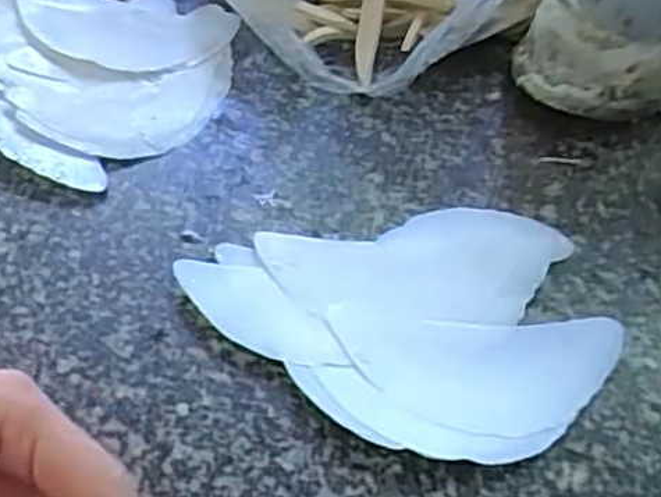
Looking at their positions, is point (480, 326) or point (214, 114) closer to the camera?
point (480, 326)

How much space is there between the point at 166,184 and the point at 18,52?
117 millimetres

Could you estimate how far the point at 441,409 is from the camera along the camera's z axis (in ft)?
1.111

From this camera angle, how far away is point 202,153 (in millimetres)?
430

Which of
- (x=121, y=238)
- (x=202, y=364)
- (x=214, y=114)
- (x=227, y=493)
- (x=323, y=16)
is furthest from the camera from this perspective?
(x=323, y=16)

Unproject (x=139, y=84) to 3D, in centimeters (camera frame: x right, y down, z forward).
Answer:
(-10.4, -9.0, 44.8)

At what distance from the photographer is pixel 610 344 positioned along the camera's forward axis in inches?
14.57

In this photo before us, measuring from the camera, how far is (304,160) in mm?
433

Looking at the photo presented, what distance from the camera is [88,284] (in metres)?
0.368

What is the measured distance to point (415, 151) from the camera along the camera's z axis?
44.4cm

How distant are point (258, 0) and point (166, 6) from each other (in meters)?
0.069

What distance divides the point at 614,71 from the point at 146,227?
25.0 centimetres

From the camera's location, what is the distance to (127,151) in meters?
0.424

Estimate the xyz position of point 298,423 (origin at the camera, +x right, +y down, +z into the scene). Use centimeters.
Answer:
(-1.3, 6.8, 33.5)

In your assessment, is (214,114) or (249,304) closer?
(249,304)

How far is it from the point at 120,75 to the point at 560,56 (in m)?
0.234

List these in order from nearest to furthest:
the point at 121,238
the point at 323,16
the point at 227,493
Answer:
the point at 227,493 → the point at 121,238 → the point at 323,16

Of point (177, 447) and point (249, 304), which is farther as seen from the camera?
point (249, 304)

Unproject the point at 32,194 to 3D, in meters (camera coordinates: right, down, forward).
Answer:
(-0.145, -0.026, 0.399)

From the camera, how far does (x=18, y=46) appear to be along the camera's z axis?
0.441m

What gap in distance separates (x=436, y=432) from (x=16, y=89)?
0.887ft

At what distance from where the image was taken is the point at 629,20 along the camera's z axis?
426 mm

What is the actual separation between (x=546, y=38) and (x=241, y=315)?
0.746 feet
